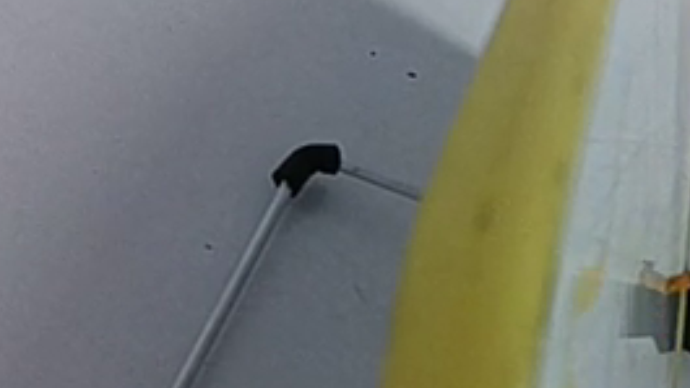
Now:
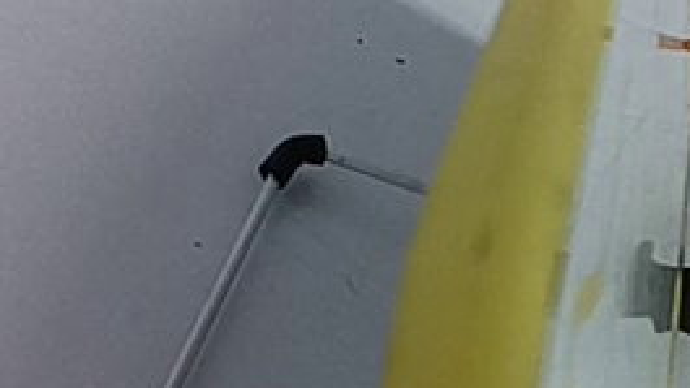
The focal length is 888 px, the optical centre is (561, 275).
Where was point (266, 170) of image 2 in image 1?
[280, 177]
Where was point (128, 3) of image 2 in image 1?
[143, 6]
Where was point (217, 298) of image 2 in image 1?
[225, 300]
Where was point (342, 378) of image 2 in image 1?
[348, 384]
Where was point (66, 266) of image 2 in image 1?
[75, 263]
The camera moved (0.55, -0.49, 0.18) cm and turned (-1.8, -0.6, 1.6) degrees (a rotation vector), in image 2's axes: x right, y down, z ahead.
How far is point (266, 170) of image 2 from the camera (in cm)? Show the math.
Match in image 1: (280, 177)
Lens distortion: too large to triangulate
Estimated depth ≈ 29.5 cm
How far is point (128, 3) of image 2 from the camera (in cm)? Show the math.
Match in image 1: (143, 6)
Lens distortion: too large to triangulate
Estimated depth ≈ 31.8 cm
